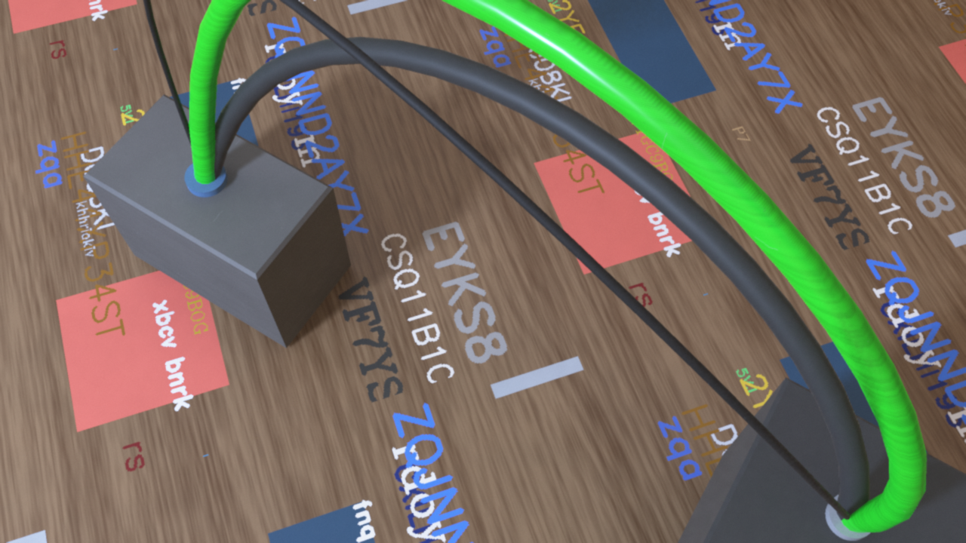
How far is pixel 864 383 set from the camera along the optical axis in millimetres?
333

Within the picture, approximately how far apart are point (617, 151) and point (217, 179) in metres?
0.261

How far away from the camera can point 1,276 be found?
0.623m

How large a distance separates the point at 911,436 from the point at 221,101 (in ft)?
1.725

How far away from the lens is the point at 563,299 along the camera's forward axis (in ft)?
2.040

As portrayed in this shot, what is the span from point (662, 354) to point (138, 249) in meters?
0.344

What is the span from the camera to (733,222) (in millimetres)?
651

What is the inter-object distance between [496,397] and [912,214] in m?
0.320

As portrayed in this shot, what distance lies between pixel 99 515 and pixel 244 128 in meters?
0.282

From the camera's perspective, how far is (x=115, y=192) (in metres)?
0.540

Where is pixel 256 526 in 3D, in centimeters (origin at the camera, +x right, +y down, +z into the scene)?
(-13.2, 14.8, 55.0)

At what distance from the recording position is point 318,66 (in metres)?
0.452

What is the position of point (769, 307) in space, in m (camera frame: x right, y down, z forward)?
(0.112, 0.014, 0.370)

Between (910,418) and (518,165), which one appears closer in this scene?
(910,418)

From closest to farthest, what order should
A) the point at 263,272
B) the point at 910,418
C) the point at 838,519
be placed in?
the point at 910,418 < the point at 838,519 < the point at 263,272

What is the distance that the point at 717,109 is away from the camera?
69.6 cm

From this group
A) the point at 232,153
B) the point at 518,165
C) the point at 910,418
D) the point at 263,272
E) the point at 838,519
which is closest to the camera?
the point at 910,418

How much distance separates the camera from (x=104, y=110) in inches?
27.06

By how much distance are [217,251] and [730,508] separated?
11.79 inches

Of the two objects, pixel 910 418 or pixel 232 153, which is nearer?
pixel 910 418

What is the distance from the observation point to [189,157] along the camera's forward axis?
0.551 m

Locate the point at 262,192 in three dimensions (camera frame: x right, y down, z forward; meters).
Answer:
(-0.126, -0.045, 0.540)
